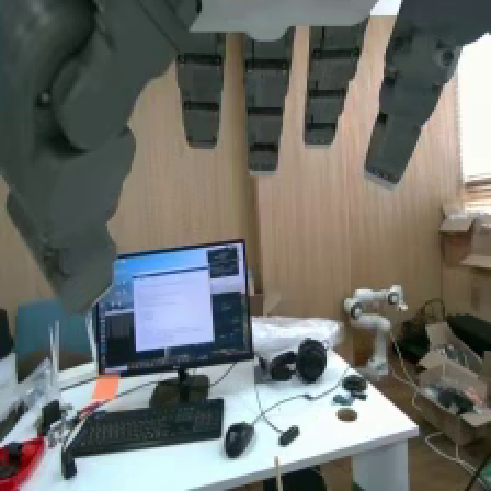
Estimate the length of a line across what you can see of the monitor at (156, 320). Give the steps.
Actual size ~ 54.2 cm
Opposite edges: (95, 325), (248, 314)
Size in pixels = sqrt((248 - 95)**2 + (325 - 314)**2) = 153 px
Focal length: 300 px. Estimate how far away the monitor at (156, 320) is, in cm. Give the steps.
Depth = focal length * actual size / size in pixels = 300 * 54.2 / 153 = 106.3 cm
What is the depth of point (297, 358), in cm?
108.1
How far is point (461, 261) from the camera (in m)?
2.804
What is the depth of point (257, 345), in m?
1.135
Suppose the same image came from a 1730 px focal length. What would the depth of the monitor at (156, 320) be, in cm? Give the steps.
Depth = focal length * actual size / size in pixels = 1730 * 54.2 / 153 = 612.8 cm
